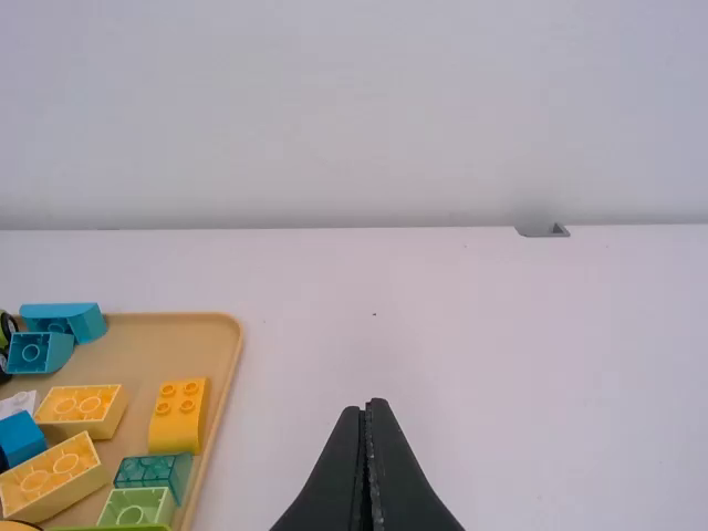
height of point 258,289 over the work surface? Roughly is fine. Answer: Point 258,289 is 0cm above the work surface.
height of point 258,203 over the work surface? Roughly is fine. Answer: Relative to the work surface, the height of point 258,203 is 2cm.
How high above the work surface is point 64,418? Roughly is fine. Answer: Measured up from the work surface, point 64,418 is at 2cm.
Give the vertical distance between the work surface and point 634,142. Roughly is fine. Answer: Point 634,142 is 10cm above the work surface.
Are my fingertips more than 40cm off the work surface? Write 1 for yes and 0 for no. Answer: 0
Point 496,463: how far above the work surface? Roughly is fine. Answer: Point 496,463 is 0cm above the work surface.
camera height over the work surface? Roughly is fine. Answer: The lens's height over the work surface is 27cm.
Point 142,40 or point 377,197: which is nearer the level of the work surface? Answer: The one that's lower is point 377,197.
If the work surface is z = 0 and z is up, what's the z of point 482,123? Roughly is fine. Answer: Measured up from the work surface, point 482,123 is at 12cm.
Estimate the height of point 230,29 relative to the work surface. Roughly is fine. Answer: Measured up from the work surface, point 230,29 is at 23cm.
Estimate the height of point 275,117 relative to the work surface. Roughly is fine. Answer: Point 275,117 is 13cm above the work surface.
